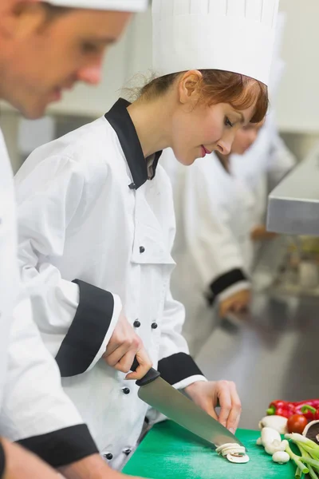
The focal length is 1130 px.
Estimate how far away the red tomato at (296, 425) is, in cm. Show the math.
Endpoints: (287, 423), (307, 423)
Physical span ≈ 4.2 cm
Span in pixels = 307 - 287 = 20 px
Distance = focal length · physical span / span in pixels = 1130 · 4.2 / 20 = 237.3 cm
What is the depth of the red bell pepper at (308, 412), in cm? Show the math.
Endpoints: (300, 411), (318, 411)
Physical span ≈ 3.9 cm
Span in pixels = 318 - 300 = 18 px
Distance = focal length · physical span / span in pixels = 1130 · 3.9 / 18 = 244.8 cm
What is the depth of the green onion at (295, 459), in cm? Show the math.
Endpoints: (288, 444), (301, 477)
Physical span ≈ 6.7 cm
Span in pixels = √((301 - 288)² + (477 - 444)²) = 35 px
Distance = focal length · physical span / span in pixels = 1130 · 6.7 / 35 = 216.3 cm
